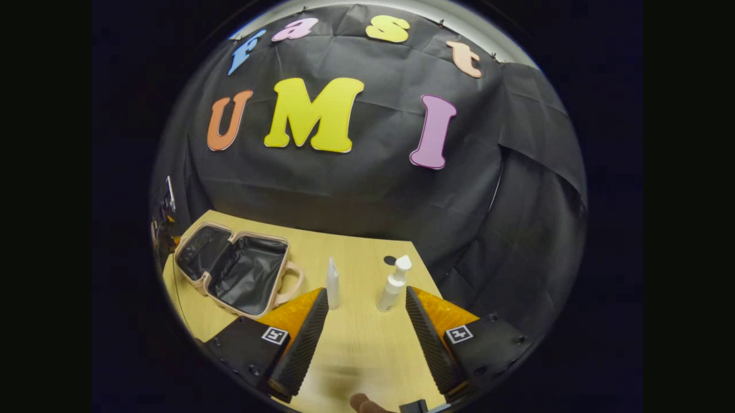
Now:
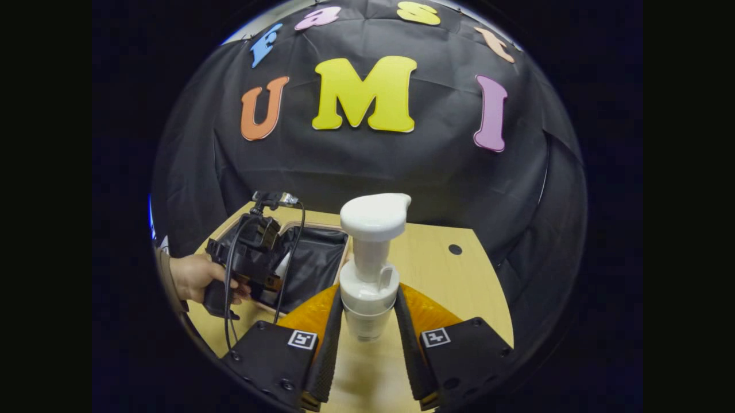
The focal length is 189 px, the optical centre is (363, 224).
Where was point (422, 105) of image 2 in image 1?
[364, 126]
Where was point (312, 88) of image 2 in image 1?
[269, 106]
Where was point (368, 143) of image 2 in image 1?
[309, 162]
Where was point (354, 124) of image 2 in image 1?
[298, 143]
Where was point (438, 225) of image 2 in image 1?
[375, 237]
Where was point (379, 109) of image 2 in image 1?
[321, 130]
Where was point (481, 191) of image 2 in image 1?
[418, 206]
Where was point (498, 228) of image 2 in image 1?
[439, 239]
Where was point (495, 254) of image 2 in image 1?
[439, 264]
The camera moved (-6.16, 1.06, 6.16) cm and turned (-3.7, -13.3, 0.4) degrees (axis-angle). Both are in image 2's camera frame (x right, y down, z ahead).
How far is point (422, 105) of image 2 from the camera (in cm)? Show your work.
In image 1: (364, 126)
Lens distortion: too large to triangulate
Estimated depth: about 48.6 cm
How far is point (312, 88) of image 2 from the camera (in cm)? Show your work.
In image 1: (269, 106)
Lens distortion: too large to triangulate
Estimated depth: about 51.8 cm
